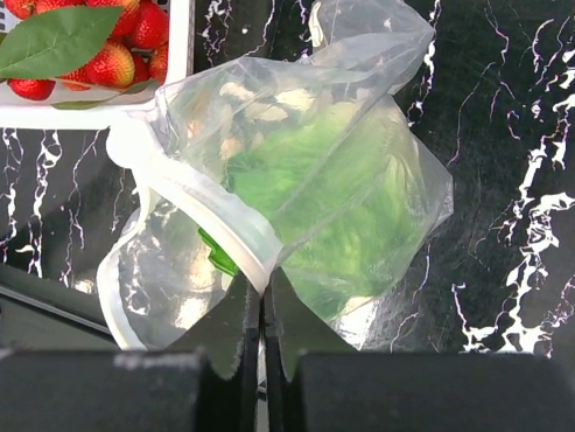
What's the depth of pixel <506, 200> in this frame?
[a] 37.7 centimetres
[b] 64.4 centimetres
[a]
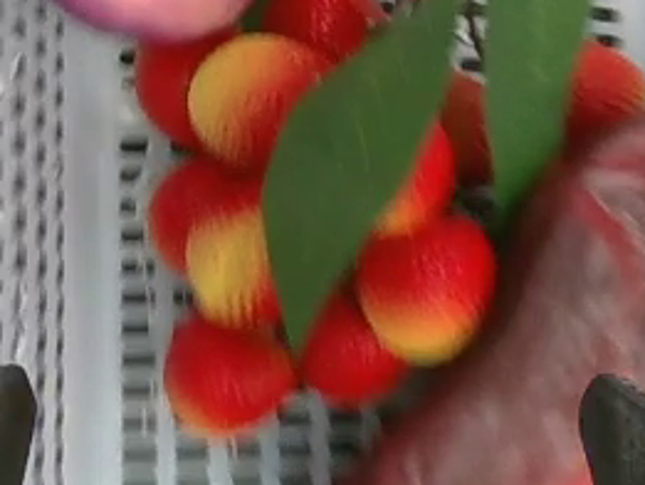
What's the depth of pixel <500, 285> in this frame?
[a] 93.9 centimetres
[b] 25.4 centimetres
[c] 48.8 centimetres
[b]
